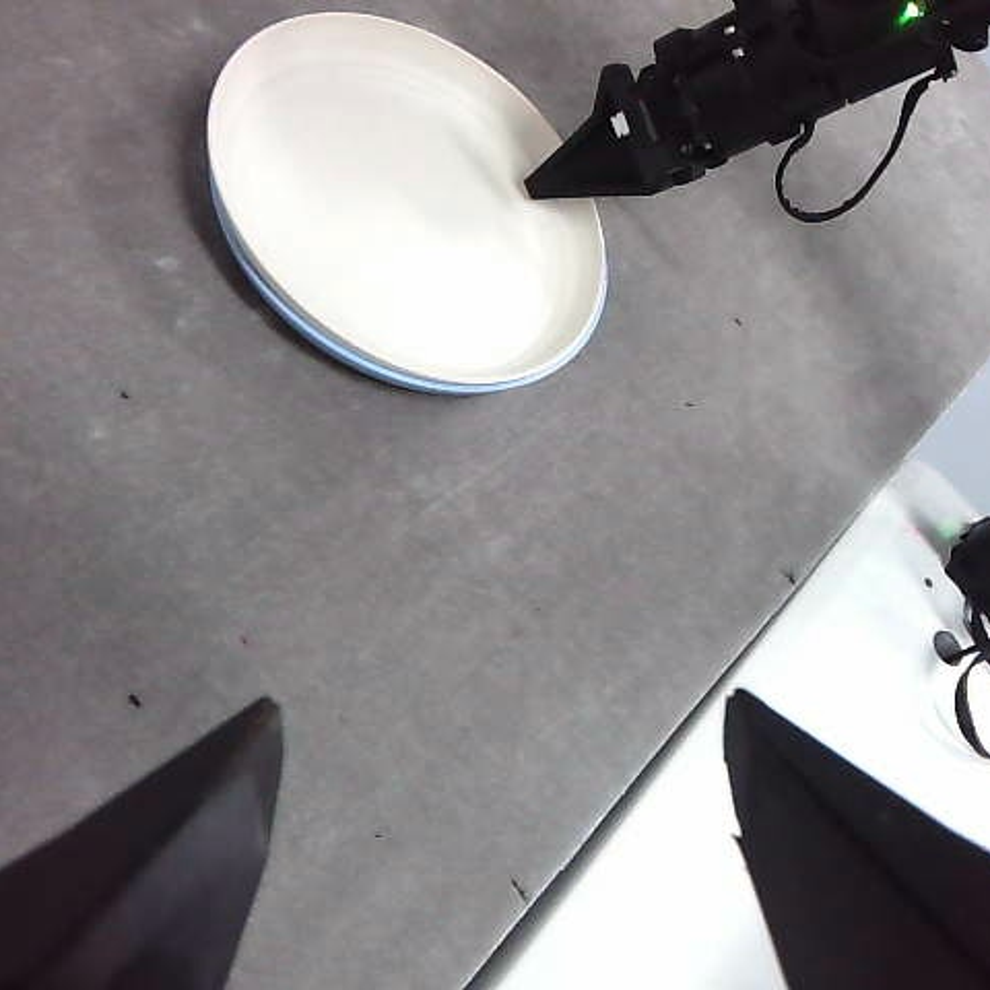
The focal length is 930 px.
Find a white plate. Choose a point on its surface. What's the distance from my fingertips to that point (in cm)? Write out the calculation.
Where the fingertips would meet: at (513, 721), depth ≈ 12.3 cm
White plate: at (374, 153), depth ≈ 49.0 cm
Forward = object depth - fingertip depth = 49.0 - 12.3 = 36.7 cm
Right of the fingertips ≈ -7.0 cm
Down from the fingertips ≈ -20.9 cm
Total distance = √(forward² + right² + down²) = √(36.7² + (-7.0)² + (-20.9)²) = 42.8 cm
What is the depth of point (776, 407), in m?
0.553
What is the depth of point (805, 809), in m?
0.093
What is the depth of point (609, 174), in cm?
49.5
